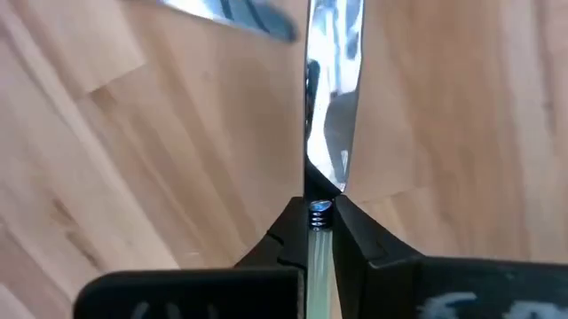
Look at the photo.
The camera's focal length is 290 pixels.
Range to the surface at 245,204?
=> 13.6 centimeters
Find the distance between the surface at 515,57 and the surface at 259,117.
=> 9.3 centimeters
is the surface at 127,73 behind the surface at 19,179 depth-wise
=> no
Distance of the surface at 515,57 from the lens?
=> 9.7 centimeters
